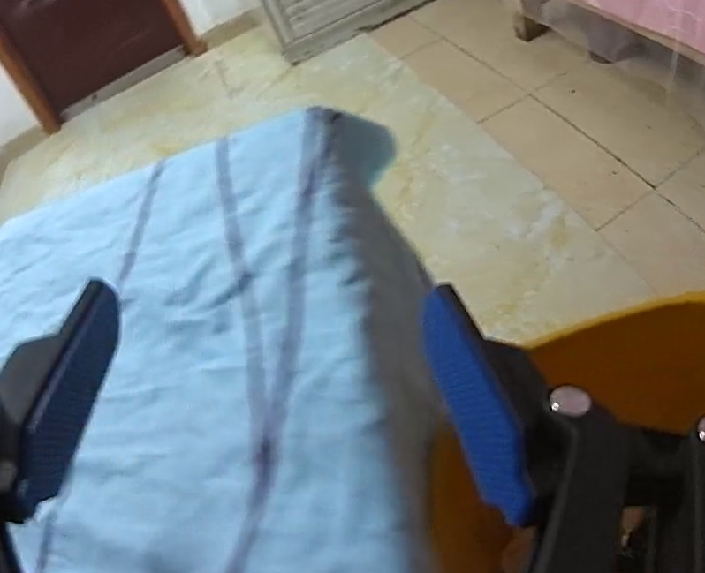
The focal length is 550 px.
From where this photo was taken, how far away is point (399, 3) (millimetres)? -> 1912 mm from the camera.
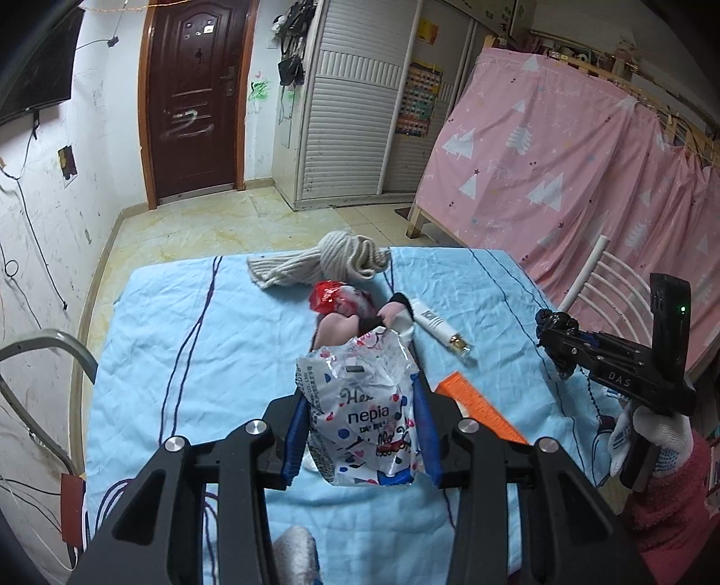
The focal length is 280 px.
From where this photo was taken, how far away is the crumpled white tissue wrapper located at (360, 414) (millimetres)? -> 97 mm from the camera.
